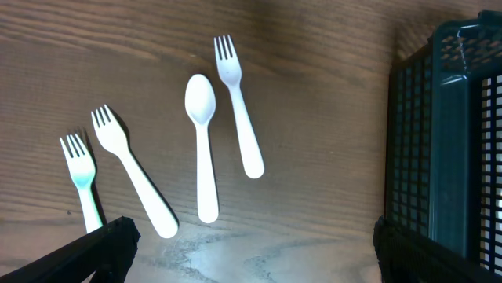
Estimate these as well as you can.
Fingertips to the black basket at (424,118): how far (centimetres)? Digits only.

22

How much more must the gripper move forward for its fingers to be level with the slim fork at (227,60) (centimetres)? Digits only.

23

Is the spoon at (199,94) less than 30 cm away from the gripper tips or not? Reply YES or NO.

YES

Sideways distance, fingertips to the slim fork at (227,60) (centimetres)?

3 to the left

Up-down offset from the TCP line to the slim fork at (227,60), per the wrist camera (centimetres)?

3 up

